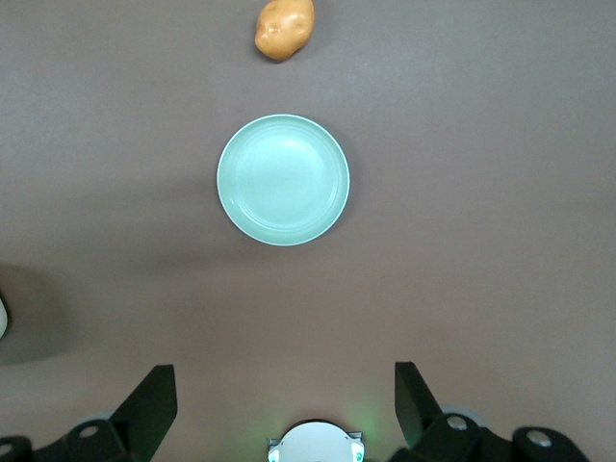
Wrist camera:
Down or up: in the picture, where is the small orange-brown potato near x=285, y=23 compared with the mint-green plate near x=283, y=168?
up
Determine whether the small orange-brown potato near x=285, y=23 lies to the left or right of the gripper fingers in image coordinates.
left
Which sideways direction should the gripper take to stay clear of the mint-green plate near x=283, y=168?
right
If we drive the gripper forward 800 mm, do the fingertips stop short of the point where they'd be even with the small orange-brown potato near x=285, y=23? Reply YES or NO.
NO
